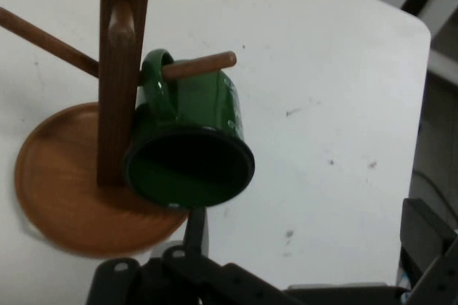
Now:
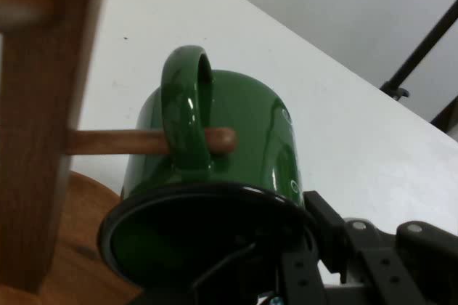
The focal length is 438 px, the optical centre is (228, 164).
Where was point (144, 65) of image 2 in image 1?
hidden
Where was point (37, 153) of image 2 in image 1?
[123, 89]
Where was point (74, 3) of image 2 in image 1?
[140, 1]
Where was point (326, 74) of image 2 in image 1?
out of view
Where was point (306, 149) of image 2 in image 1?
[290, 52]
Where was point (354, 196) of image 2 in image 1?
[333, 83]
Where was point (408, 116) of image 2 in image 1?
[374, 5]
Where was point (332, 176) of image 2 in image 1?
[313, 70]
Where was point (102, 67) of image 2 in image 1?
hidden
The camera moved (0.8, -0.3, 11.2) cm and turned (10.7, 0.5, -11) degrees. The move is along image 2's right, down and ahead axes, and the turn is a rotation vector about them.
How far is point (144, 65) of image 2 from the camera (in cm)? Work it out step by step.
Match in image 1: hidden, so can't triangulate
Depth by eye ≈ 41.5 cm
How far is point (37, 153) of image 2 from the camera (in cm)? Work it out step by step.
Match in image 1: (123, 89)
Lens distortion: small
Without the rotation = (123, 89) rotated by (-10.7, -0.5, 11) degrees = (129, 152)
Shift in x = 129 − 37 = 92 px
Pixels from centre = 129 − 228 = -99 px
Depth = (focal length × move right − pixels from centre × move ahead) ÷ shift = (438 × 0.8 − (-99) × 11.2) ÷ 92 = (350.4 − (-1108.8)) ÷ 92 = 1459.2 ÷ 92 = 15.9 cm
